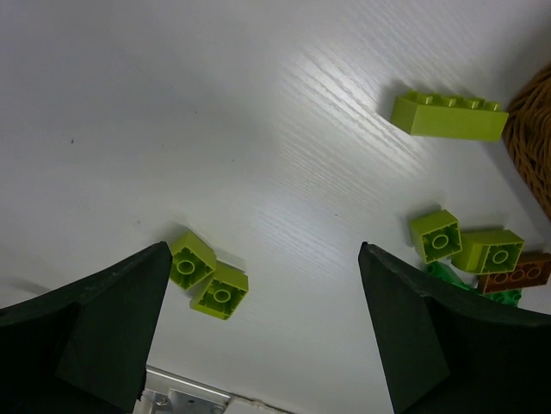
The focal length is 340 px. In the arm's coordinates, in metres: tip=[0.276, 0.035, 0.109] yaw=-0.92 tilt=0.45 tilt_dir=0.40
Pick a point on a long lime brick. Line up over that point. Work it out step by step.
Long lime brick: at (449, 116)
Spot straight below the gripper: (250, 172)
Offset right in the image: about 0.123 m
Offset up in the image: about 0.042 m
Image right, in the arm's axes = (cos(yaw), sin(yaw)) = (cos(-0.92), sin(-0.92)) = (0.606, -0.796)
Image up, in the arm's axes = (-sin(yaw), cos(yaw)) = (0.796, 0.606)
Move = offset right * image right + offset up * image up = 0.123 * (0.606, -0.796) + 0.042 * (0.796, 0.606) = (0.108, -0.072) m
New position = tip + move = (0.276, 0.035) + (0.108, -0.072) = (0.384, -0.037) m
Distance to move = sqrt(0.108^2 + (-0.072)^2) = 0.130 m
Lined up already (within 0.02 m)? 0.130 >= 0.02, so no
